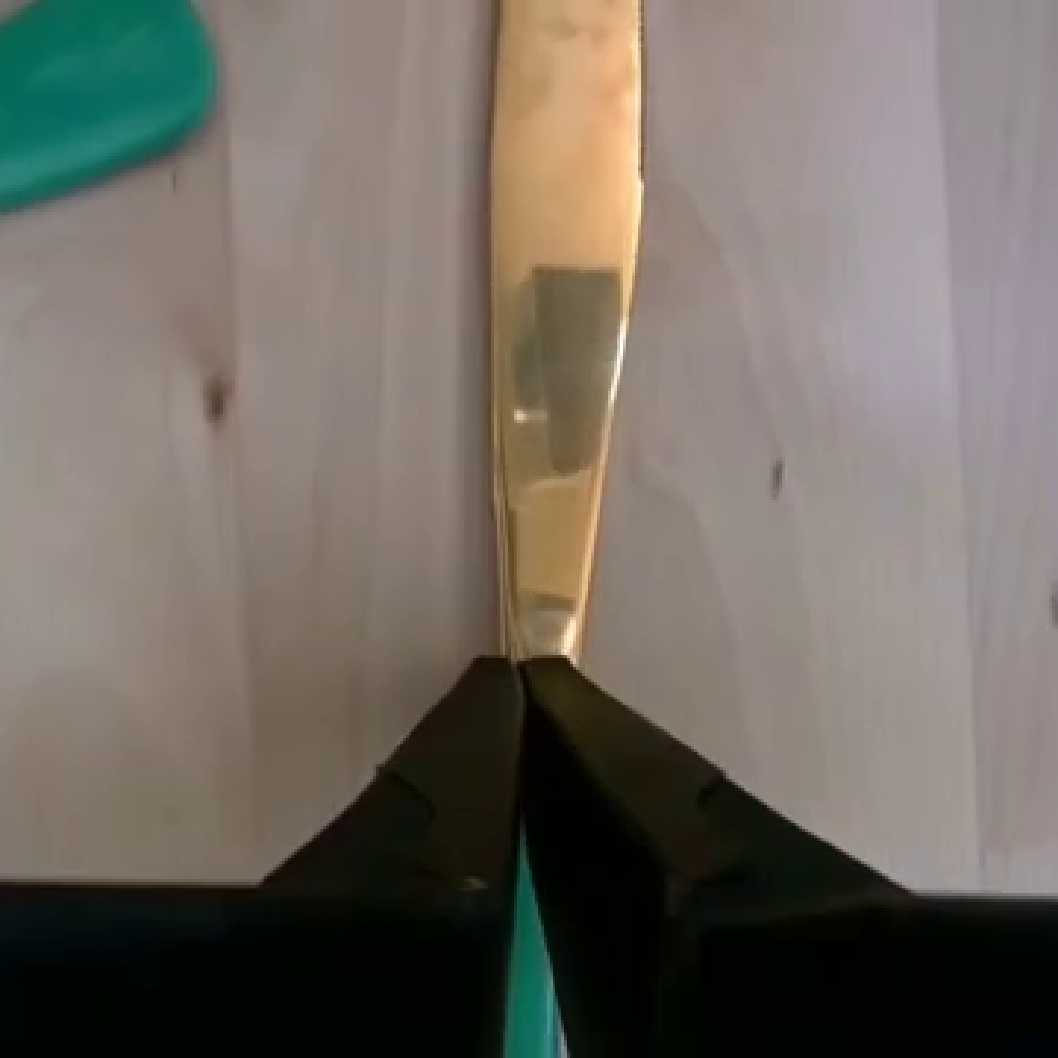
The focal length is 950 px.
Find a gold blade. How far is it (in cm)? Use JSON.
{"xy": [562, 145], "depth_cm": 10.1}
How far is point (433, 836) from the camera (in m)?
0.065
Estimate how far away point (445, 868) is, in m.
0.061
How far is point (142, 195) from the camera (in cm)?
9.6
